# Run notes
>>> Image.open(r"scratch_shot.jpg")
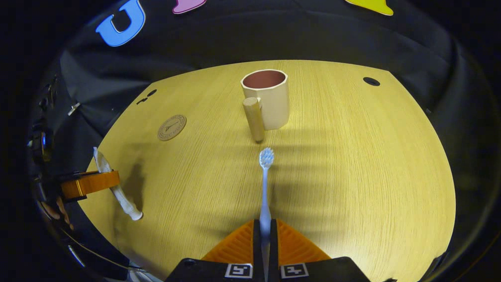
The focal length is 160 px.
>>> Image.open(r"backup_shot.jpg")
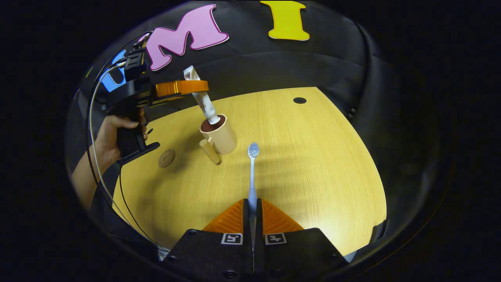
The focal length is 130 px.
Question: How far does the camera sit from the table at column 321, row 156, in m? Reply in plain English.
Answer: I'd estimate 0.278 metres.

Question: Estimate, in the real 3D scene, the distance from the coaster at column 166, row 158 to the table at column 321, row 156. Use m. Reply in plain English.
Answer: It's about 0.513 metres.

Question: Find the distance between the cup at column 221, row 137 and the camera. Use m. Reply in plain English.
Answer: The depth is 0.309 metres.

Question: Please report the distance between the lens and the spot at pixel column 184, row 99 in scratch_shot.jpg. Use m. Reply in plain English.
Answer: It's roughly 0.470 metres from the lens.

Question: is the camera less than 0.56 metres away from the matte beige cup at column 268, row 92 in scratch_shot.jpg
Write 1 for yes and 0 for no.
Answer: 1

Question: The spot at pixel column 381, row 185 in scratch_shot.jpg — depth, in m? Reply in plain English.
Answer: Maybe 0.172 metres.

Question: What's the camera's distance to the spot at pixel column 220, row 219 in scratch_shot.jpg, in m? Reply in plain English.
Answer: That's 0.203 metres.

